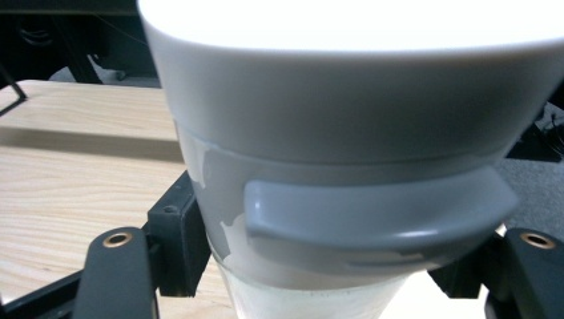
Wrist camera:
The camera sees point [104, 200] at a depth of 306 mm.
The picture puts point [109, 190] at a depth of 315 mm.
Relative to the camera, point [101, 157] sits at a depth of 355 mm.
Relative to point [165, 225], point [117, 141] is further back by 303 mm.
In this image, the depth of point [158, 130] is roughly 389 mm.
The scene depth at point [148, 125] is 399 mm.
